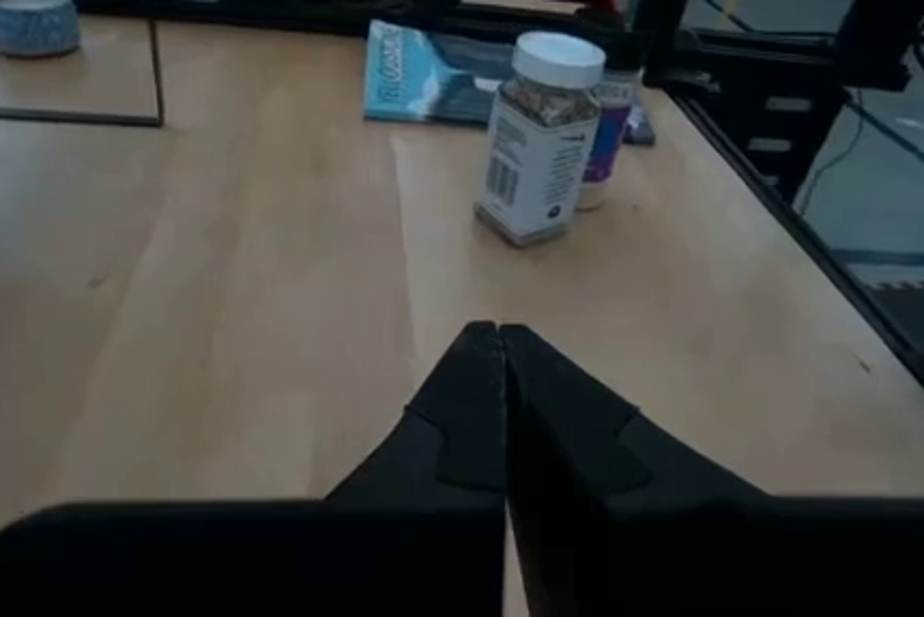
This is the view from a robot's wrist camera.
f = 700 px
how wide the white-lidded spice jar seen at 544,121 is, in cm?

5.4 centimeters.

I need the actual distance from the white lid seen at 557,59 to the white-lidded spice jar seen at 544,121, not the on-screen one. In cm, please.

3.0 centimeters.

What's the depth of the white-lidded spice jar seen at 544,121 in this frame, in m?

0.343 meters.

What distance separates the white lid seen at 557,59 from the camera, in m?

0.335 meters.

